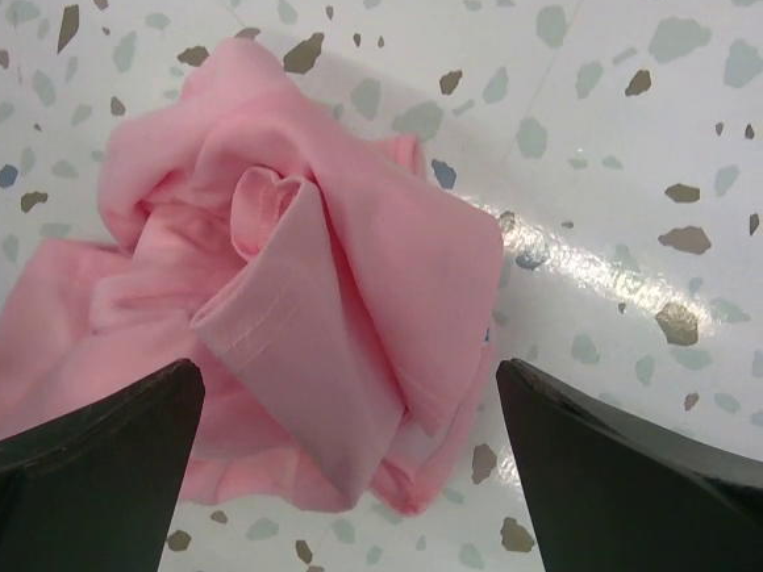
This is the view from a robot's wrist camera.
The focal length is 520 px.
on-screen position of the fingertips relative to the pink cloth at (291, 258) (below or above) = below
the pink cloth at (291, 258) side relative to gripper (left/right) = left
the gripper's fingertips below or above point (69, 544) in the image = above
